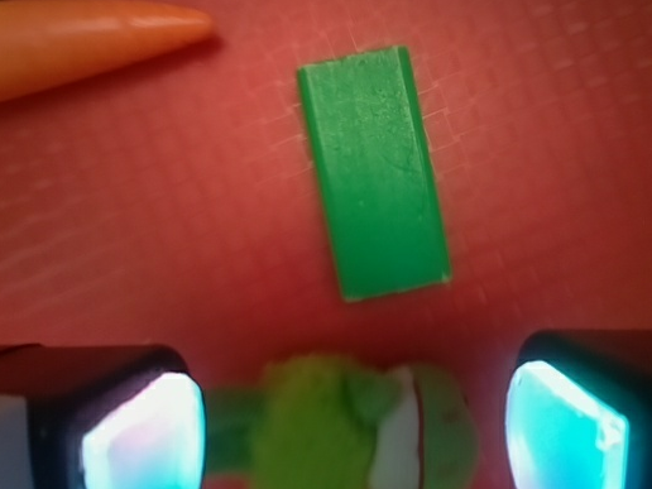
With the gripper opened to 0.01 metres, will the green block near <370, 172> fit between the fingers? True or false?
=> False
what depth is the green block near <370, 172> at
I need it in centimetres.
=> About 10.5 centimetres from the camera.
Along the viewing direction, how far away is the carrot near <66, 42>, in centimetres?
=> Somewhere near 10.2 centimetres.
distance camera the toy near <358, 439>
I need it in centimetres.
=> Its depth is about 9.3 centimetres.
